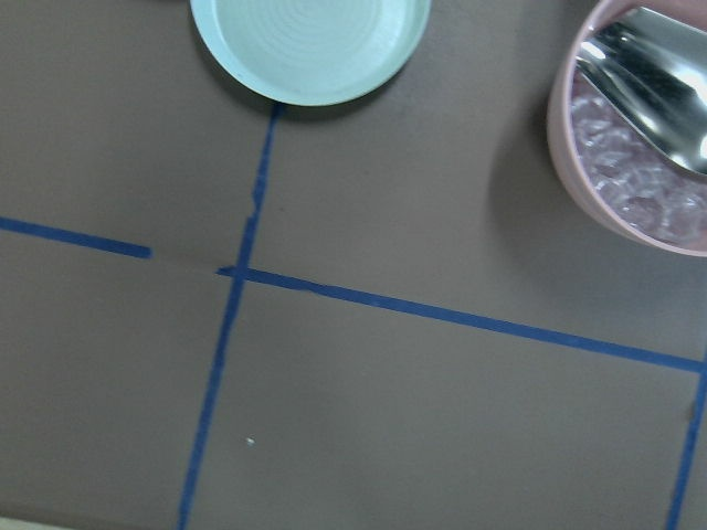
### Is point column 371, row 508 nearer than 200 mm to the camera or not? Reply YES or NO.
NO.

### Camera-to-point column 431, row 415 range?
412 mm.

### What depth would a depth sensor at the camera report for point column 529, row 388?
417 mm.

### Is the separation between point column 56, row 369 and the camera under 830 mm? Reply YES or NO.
YES.

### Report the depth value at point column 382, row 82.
396 mm.

